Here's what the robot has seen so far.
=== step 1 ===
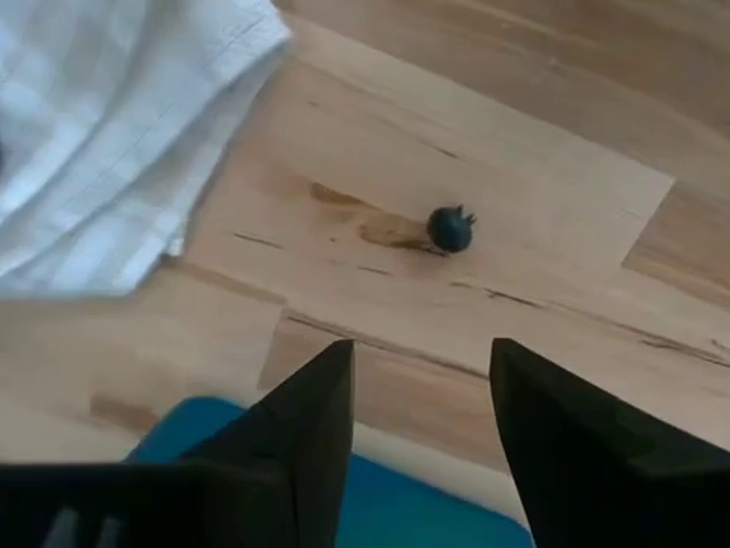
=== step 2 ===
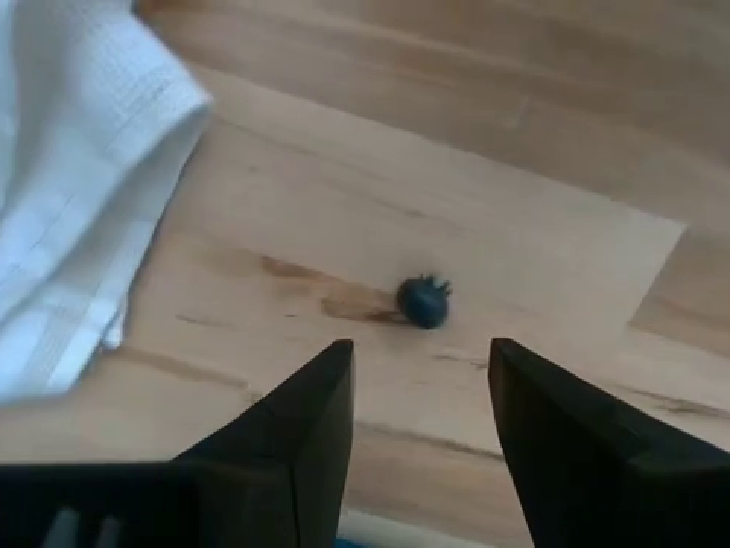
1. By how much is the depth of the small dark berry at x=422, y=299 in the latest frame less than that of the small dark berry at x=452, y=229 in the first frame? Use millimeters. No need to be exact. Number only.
24
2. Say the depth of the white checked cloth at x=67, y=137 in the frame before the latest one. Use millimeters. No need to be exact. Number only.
139
